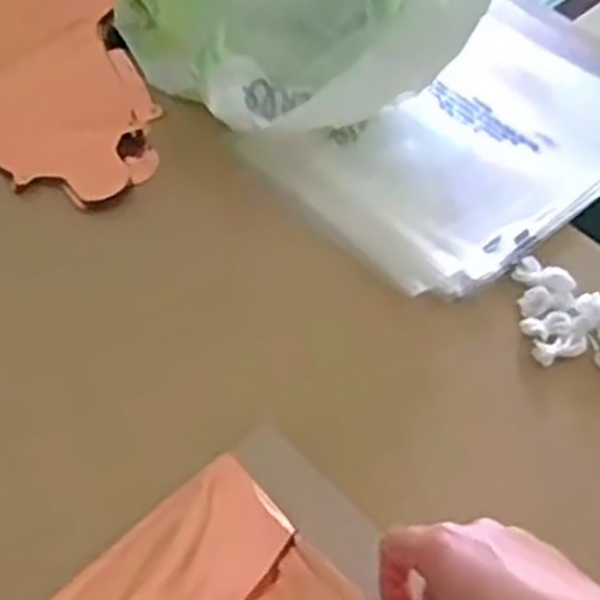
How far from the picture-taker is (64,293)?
619mm

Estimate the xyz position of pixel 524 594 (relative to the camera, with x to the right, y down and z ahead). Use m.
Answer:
(0.094, 0.124, 0.397)

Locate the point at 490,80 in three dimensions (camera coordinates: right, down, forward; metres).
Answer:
(0.136, -0.158, 0.691)

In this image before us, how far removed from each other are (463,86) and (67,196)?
0.970 feet

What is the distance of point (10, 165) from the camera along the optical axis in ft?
2.170

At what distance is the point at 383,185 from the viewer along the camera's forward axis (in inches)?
25.12

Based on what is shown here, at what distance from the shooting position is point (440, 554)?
1.374 ft

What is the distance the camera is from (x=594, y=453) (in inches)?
21.23

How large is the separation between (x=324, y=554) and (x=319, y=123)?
0.303 meters

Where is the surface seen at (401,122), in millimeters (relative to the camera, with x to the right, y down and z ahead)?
(72, -126, 681)

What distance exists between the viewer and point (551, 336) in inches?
21.95

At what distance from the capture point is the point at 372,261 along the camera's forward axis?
0.602m

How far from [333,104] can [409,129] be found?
0.063 metres

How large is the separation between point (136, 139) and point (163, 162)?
2.9 cm

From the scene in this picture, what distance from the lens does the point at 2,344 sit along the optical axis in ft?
1.941

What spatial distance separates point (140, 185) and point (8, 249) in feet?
0.331

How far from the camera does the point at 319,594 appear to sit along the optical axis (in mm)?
476
